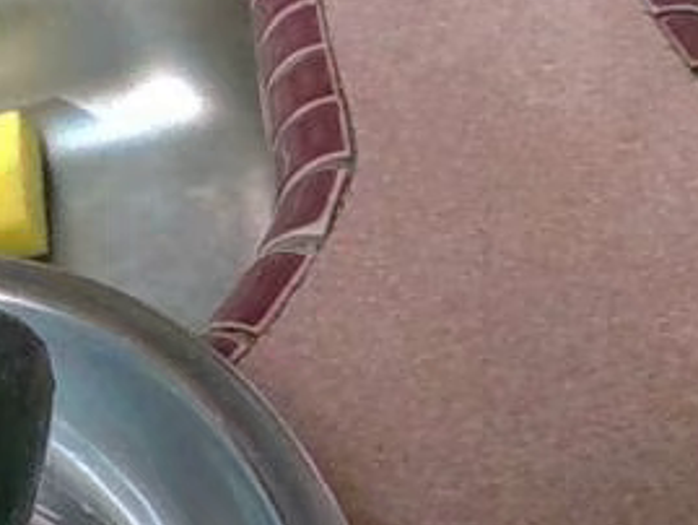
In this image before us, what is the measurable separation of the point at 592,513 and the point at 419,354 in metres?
0.035

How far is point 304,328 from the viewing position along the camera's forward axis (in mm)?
158

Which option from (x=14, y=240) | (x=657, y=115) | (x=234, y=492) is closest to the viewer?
(x=234, y=492)

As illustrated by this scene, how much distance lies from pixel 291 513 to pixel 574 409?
4.5 cm

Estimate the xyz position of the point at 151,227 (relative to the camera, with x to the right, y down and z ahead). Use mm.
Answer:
(-81, -14, 424)

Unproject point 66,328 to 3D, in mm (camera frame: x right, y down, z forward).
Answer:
(-36, 8, 132)

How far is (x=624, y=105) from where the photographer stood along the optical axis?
0.184 meters

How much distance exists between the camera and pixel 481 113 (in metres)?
0.190

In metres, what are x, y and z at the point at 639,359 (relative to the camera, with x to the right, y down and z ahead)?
(0.039, 0.013, 0.141)

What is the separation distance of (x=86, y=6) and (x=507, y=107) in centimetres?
28.1

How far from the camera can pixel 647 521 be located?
4.87 inches

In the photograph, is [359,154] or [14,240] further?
[14,240]

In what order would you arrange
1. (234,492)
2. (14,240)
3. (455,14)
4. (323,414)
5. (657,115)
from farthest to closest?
(14,240) → (455,14) → (657,115) → (323,414) → (234,492)

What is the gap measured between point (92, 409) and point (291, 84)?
9.9cm

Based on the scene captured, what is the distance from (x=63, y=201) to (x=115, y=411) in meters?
0.327

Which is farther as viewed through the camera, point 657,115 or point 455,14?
point 455,14

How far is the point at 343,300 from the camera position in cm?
16.1

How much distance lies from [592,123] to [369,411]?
7.1 cm

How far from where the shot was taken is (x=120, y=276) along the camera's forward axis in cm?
41.3

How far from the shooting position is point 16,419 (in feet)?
0.297

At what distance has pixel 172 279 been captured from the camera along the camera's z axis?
40.6cm

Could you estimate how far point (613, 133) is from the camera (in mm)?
179

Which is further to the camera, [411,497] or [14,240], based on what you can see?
[14,240]
